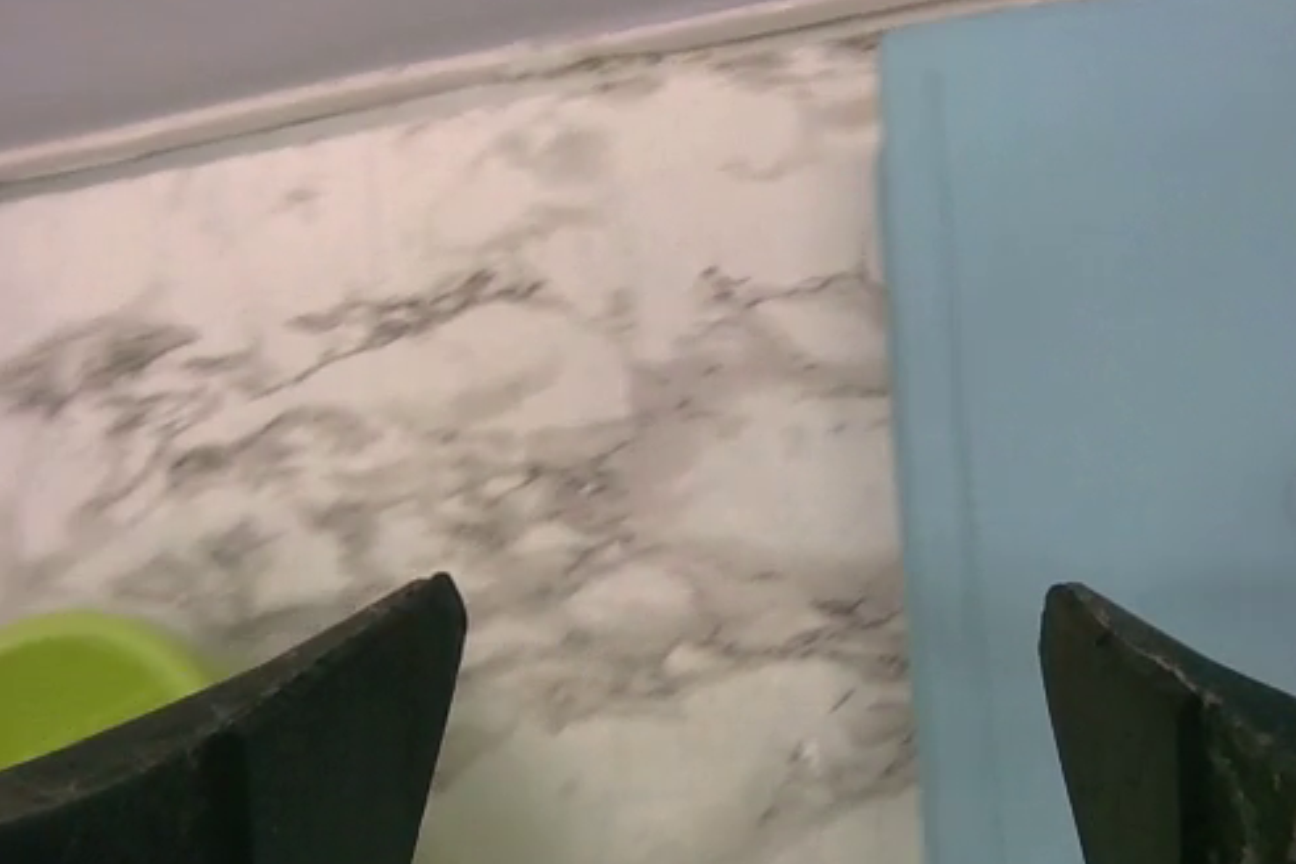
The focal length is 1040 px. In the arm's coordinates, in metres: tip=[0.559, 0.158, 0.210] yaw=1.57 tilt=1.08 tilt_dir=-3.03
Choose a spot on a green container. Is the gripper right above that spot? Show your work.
Green container: at (43, 683)
Spot straight below the gripper: (895, 648)
Gap right in the picture ≈ -0.251 m
Gap up in the picture ≈ -0.009 m
Picture right, in the arm's axes = (cos(yaw), sin(yaw)) = (cos(1.57), sin(1.57)) = (0.001, 1.000)
Picture up, in the arm's axes = (-sin(yaw), cos(yaw)) = (-1.000, 0.001)
Move = gap right × picture right + gap up × picture up = -0.251 × (0.001, 1.000) + (-0.009) × (-1.000, 0.001) = (0.009, -0.251) m
Target = tip + move = (0.559, 0.158) + (0.009, -0.251) = (0.568, -0.093) m
Distance to move = √(0.009² + (-0.251)²) = 0.251 m
Lined up (within 0.02 m)? 0.251 ≥ 0.02, so no
